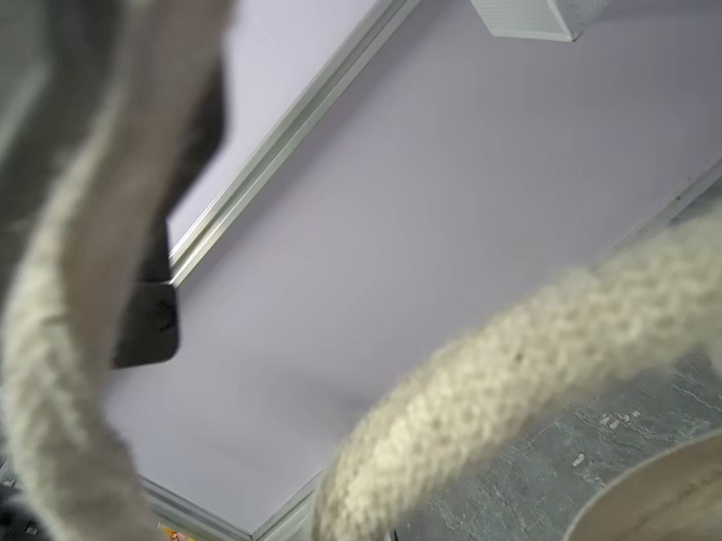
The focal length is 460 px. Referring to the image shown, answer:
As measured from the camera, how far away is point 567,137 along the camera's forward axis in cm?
58.3

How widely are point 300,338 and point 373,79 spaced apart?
1.044ft

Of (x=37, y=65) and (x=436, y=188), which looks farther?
(x=436, y=188)

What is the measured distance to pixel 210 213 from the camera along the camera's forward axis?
1.710ft

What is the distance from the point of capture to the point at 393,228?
1.921ft

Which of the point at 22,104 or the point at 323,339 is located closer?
the point at 22,104

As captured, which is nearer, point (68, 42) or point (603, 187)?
point (68, 42)

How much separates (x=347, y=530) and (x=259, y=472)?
2.350 feet

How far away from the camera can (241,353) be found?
622 mm

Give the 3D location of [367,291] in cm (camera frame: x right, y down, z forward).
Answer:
(0.7, 2.8, 61.4)

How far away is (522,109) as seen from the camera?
560 mm

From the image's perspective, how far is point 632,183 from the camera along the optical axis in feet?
2.035

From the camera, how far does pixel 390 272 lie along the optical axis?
1.997 ft

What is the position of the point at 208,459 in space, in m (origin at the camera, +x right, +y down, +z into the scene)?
(-0.241, 0.280, 0.688)

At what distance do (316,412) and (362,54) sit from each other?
0.459m

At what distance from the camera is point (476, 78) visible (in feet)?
1.756

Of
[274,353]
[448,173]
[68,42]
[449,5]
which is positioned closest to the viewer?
[68,42]

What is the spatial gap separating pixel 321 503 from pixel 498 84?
1.794 feet

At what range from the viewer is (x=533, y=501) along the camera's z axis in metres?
0.466

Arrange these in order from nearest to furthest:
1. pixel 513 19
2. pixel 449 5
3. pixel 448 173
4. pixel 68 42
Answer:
pixel 68 42
pixel 513 19
pixel 449 5
pixel 448 173

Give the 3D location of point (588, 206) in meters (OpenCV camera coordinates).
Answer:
(0.294, -0.075, 0.623)

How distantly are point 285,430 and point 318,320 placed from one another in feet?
0.624

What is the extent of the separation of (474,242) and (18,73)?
0.600 metres
